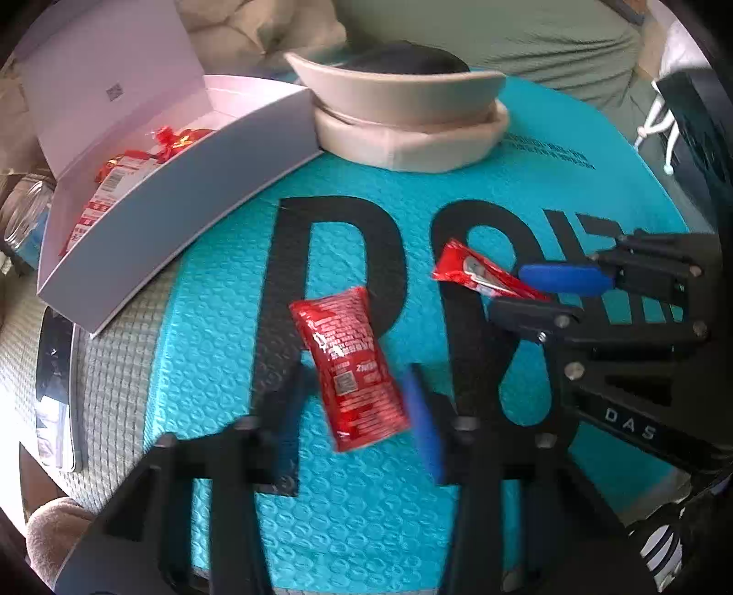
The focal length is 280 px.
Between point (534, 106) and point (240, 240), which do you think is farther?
point (534, 106)

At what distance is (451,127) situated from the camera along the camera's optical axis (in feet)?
0.517

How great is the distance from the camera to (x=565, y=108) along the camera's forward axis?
0.320 meters

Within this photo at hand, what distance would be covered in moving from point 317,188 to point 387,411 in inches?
5.80

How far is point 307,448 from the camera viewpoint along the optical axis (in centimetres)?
10.6

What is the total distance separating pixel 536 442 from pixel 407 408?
2.15 inches

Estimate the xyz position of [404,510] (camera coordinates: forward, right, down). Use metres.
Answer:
(0.091, 0.019, 0.090)

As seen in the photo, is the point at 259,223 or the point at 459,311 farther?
the point at 259,223

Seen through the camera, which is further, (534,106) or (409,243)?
(534,106)

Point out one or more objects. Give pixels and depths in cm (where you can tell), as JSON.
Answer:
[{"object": "phone", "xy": [55, 389]}, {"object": "Heinz sachet", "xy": [481, 275], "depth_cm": 13.6}, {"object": "open white box", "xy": [183, 192], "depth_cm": 13.6}, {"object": "teal bubble mailer", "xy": [229, 321], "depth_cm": 13.6}]

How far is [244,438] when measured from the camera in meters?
0.066

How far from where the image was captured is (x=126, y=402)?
11.2 centimetres

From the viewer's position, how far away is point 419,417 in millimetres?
86

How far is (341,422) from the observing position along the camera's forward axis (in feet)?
0.349

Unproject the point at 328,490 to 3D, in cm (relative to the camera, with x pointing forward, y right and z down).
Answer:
(9.6, -1.2, 8.2)

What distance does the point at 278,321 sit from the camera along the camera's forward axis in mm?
137

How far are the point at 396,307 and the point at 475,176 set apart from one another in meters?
0.133

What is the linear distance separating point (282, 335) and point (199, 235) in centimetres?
9.5
